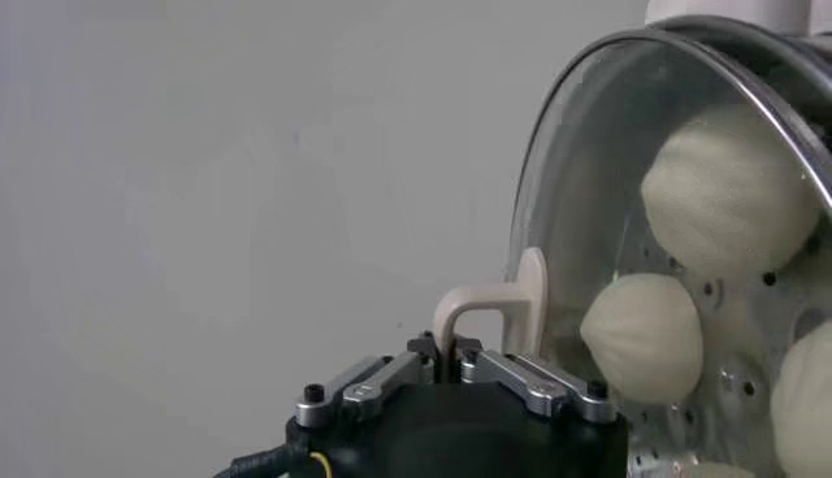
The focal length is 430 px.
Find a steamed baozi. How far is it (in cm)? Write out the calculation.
Position in the image: (640, 327)
Opposite edges: (598, 366), (696, 313)
Size in pixels = sqrt((696 - 598)^2 + (366 - 313)^2) = 111 px
Physical size ≈ 6.4 cm
Distance = focal length * physical size / size in pixels = 430 * 6.4 / 111 = 24.8 cm
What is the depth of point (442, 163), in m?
0.51
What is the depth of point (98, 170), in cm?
51.1
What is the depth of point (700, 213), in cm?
17.8
